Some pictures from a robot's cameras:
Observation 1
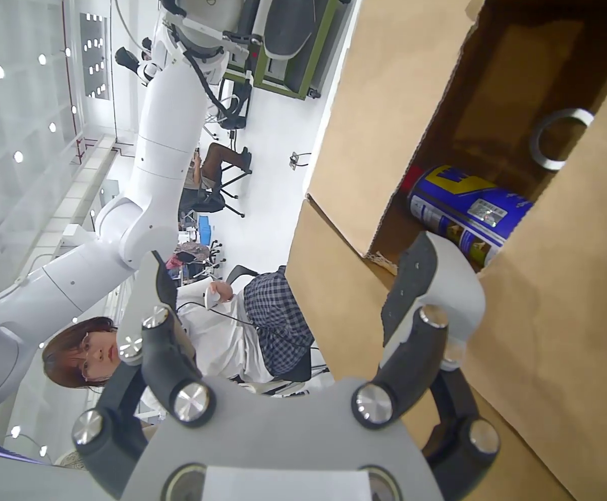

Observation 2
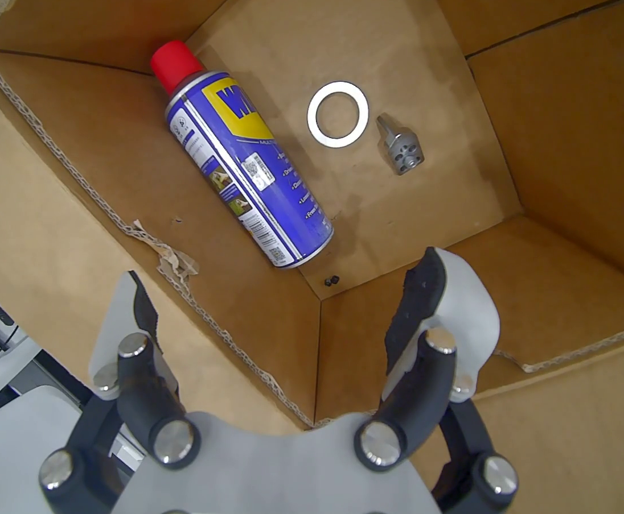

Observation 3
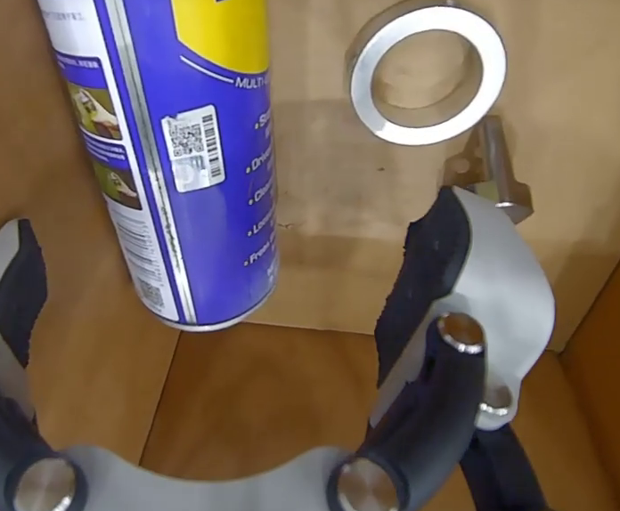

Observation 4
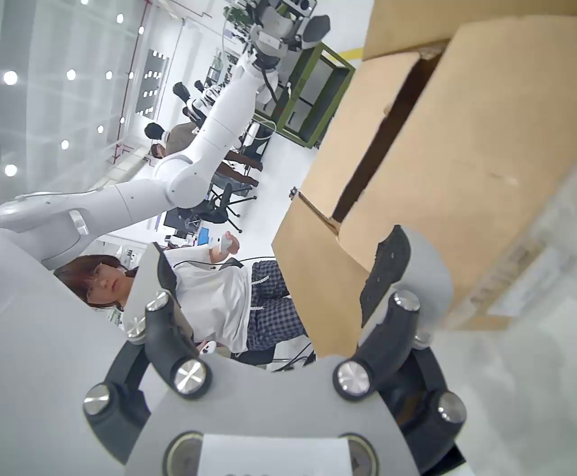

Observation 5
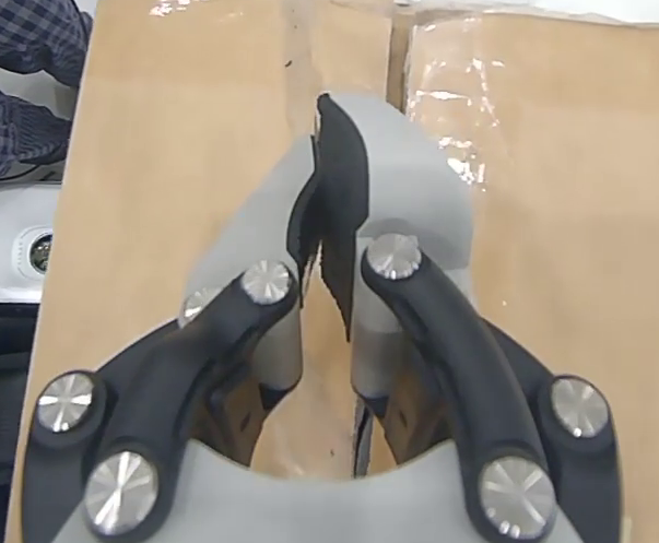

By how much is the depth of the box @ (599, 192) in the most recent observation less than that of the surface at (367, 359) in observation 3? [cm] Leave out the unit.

11.9

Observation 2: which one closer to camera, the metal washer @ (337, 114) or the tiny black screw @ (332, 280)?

metal washer

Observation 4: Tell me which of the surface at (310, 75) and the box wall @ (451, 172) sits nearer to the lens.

box wall @ (451, 172)

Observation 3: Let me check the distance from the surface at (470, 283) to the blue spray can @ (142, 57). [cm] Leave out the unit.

8.9

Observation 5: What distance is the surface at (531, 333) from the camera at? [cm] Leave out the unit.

16.0

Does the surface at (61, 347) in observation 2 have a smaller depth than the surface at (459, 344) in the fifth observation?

No

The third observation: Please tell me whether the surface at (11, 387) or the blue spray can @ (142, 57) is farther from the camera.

blue spray can @ (142, 57)

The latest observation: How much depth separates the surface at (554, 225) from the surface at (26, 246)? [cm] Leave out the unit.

49.8

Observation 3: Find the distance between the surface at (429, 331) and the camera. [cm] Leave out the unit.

8.4

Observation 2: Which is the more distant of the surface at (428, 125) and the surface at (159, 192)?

surface at (428, 125)

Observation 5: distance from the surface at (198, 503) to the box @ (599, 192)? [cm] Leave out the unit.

13.5

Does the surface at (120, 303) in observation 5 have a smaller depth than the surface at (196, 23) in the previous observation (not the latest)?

Yes

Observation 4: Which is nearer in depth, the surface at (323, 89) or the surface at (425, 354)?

surface at (425, 354)

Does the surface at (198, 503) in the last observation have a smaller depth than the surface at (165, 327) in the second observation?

Yes

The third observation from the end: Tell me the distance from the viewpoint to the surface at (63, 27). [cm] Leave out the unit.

9.0

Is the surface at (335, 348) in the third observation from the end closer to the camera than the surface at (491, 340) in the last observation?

No

